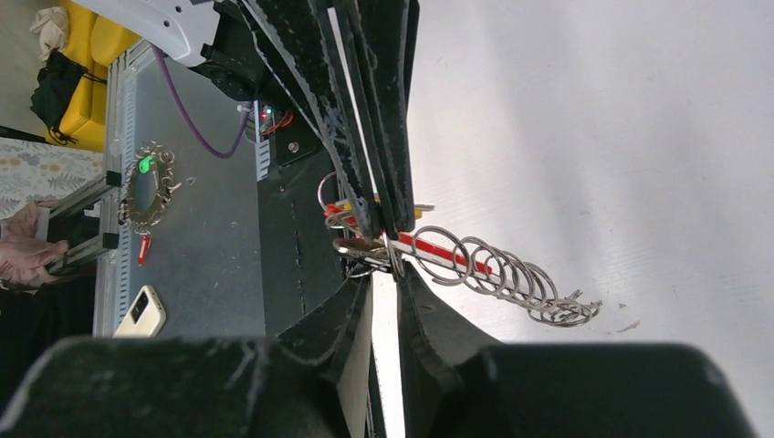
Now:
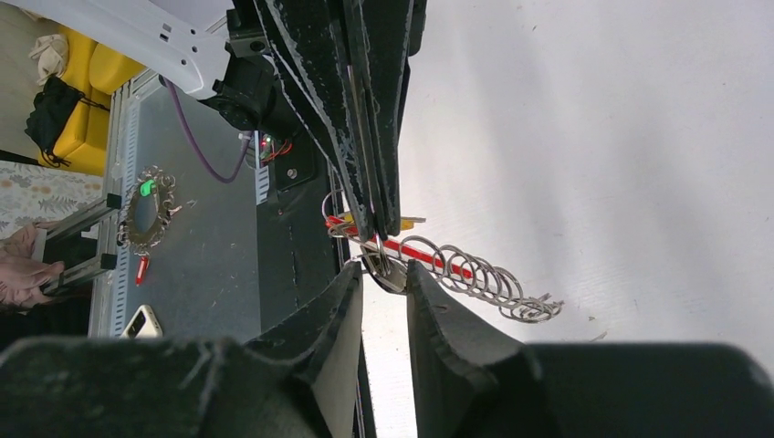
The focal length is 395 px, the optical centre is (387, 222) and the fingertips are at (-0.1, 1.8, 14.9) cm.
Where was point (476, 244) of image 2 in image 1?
[492, 223]
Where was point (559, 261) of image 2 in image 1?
[586, 242]
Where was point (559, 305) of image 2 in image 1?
[597, 304]
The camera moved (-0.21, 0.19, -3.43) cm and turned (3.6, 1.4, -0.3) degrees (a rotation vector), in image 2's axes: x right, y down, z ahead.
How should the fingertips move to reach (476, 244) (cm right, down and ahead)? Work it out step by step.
Same point in image 1: (492, 223)
Lens distortion: small
Without the rotation = (492, 223) rotated by (-3.6, -1.4, 0.3) degrees = (482, 248)
Disparity in x = 482 - 476 = 6 px, too small to triangulate
Estimated depth ≈ 40.1 cm
Right of the camera = (x - centre x) * depth / focal length = (476 - 387) * 40.1 / 395 = 9.0 cm
Down from the camera = (y - centre y) * depth / focal length = (244 - 222) * 40.1 / 395 = 2.2 cm
Offset = (right, down, depth) - fingertips = (9.0, 2.2, 40.1) - (-0.1, 1.8, 14.9) = (9.1, 0.4, 25.2) cm
Would closing now pinch that exact spot? no
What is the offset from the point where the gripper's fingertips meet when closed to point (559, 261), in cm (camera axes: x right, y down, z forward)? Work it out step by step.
Same point in image 1: (586, 242)
Lens distortion: small
Without the rotation = (586, 242) rotated by (-3.6, -1.4, 0.3) degrees = (575, 268)
Disparity in x = 575 - 559 = 16 px
Pixels from centre = 575 - 387 = 188 px
Depth = (focal length * move right - pixels from centre * move ahead) / disparity = (395 * (-0.21) - 188 * (-3.43)) / 16 = (-82.95 - (-644.84)) / 16 = 561.89 / 16 = 35.1 cm
Right of the camera = (x - centre x) * depth / focal length = (559 - 387) * 35.1 / 395 = 15.3 cm
Down from the camera = (y - centre y) * depth / focal length = (261 - 222) * 35.1 / 395 = 3.5 cm
Offset = (right, down, depth) - fingertips = (15.3, 3.5, 35.1) - (-0.1, 1.8, 14.9) = (15.4, 1.7, 20.2) cm
Would closing now pinch that exact spot? no
